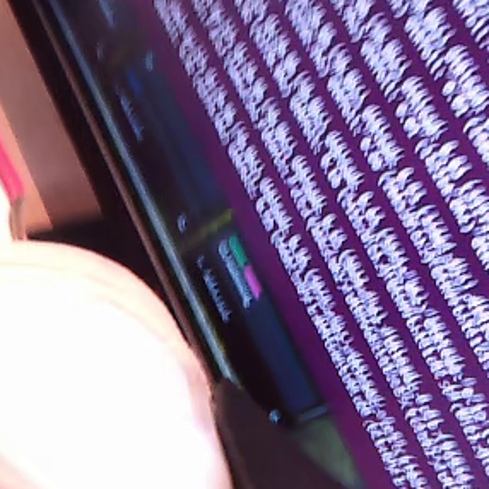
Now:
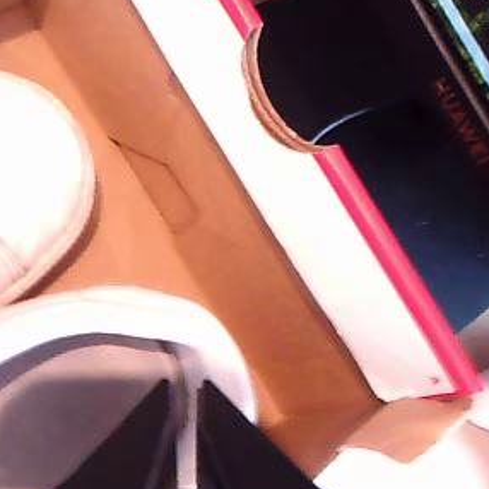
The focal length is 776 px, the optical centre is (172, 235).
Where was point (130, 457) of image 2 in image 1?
on the gripper
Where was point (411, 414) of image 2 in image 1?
out of view
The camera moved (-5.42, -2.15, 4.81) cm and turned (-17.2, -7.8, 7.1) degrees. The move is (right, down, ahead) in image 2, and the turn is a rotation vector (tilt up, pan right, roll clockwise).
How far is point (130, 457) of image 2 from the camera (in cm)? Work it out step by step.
In image 1: it moves with the camera, so can't triangulate
Depth ~ 10.0 cm
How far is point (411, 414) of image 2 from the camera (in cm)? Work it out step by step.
In image 1: out of view, so can't triangulate
Depth ~ 23.0 cm
